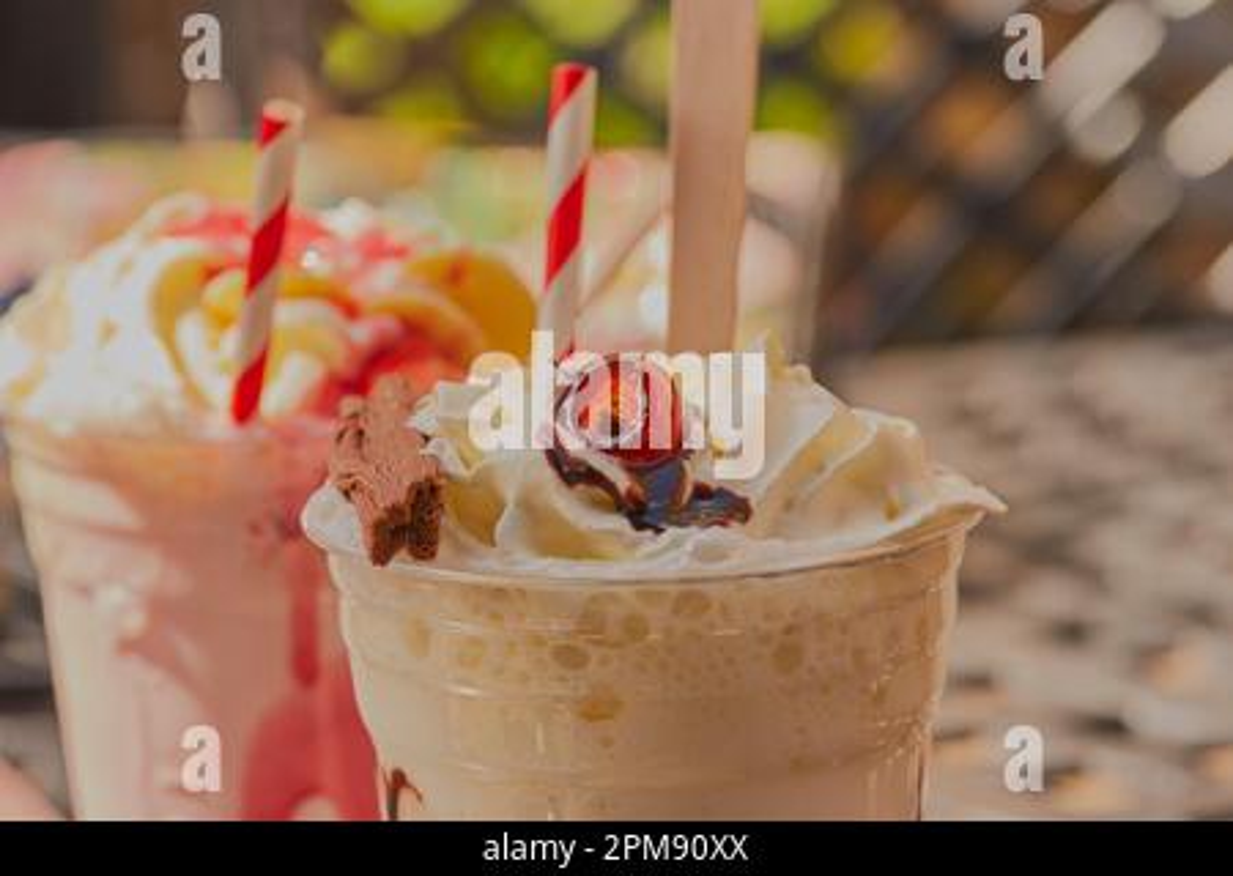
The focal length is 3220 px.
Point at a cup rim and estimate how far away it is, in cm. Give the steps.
Pixel: (642, 573)
Edge pixels: (324, 551), (982, 518)
Span in the image = sqrt((982 - 324)^2 + (551 - 518)^2) = 659 px
Physical span ≈ 9.5 cm
Distance from the camera = focal length * physical span / span in the image = 3220 * 9.5 / 659 = 46.4 cm
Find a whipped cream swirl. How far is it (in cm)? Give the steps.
Pixel: (790, 496)
Edge pixels: (308, 513), (987, 491)
Span in the image = sqrt((987 - 308)^2 + (513 - 491)^2) = 679 px
Physical span ≈ 10.0 cm
Distance from the camera = focal length * physical span / span in the image = 3220 * 10.0 / 679 = 47.4 cm
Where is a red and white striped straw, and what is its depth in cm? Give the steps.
Pixel: (264, 250)
Edge pixels: (242, 422), (283, 102)
Span in the image = sqrt((283 - 242)^2 + (422 - 102)^2) = 323 px
Physical span ≈ 5.8 cm
Distance from the camera = focal length * physical span / span in the image = 3220 * 5.8 / 323 = 57.8 cm
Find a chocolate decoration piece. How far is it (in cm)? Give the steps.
Pixel: (387, 474)
Edge pixels: (374, 390), (415, 557)
Span in the image = sqrt((415 - 374)^2 + (557 - 390)^2) = 172 px
Physical span ≈ 2.5 cm
Distance from the camera = focal length * physical span / span in the image = 3220 * 2.5 / 172 = 46.8 cm
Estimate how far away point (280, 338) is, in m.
0.596
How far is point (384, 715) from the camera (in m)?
0.480
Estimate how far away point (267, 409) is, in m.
0.591
